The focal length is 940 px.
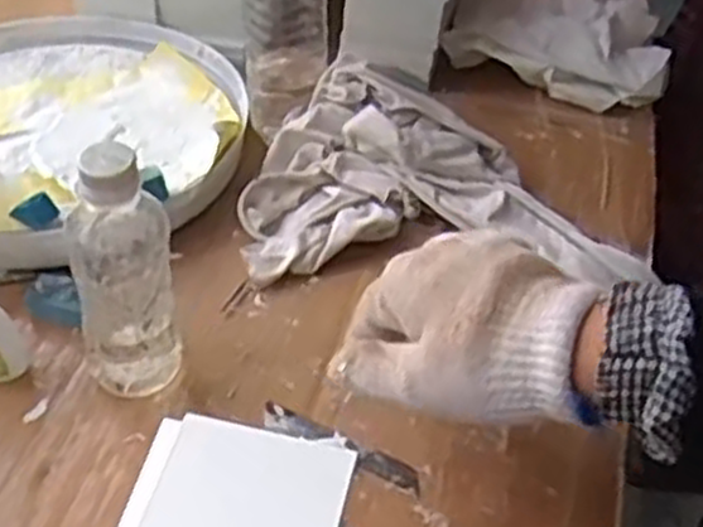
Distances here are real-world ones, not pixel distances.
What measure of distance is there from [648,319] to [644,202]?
0.343m

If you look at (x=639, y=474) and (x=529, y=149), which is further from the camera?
(x=529, y=149)

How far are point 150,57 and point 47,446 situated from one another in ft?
1.271

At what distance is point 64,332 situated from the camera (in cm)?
60.2

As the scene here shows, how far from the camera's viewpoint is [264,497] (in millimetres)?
404

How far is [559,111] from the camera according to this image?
2.742 ft

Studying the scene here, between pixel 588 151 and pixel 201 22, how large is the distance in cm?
35.3

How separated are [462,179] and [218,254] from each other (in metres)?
0.187

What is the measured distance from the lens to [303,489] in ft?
1.331

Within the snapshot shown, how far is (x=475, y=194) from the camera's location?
689 mm

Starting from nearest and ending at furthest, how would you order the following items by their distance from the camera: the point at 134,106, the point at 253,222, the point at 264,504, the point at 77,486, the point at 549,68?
the point at 264,504 < the point at 77,486 < the point at 253,222 < the point at 134,106 < the point at 549,68

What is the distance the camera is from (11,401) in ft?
1.818

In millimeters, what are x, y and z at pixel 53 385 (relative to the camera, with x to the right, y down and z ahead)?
(-181, 74, 561)

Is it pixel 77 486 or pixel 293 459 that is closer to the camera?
pixel 293 459

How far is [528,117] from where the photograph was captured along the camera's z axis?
819mm

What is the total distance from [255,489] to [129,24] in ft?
1.840

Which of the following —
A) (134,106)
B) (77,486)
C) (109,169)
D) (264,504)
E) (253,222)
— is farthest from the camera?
(134,106)

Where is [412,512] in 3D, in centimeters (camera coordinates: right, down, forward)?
(3.2, 13.4, 51.5)

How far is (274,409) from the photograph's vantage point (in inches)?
21.96

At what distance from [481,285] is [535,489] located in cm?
14.3

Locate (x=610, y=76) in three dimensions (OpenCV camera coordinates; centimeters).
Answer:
(22.8, -16.7, 86.0)

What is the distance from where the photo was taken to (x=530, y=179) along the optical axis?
2.458 feet

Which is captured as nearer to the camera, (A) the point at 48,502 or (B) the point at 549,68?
(A) the point at 48,502
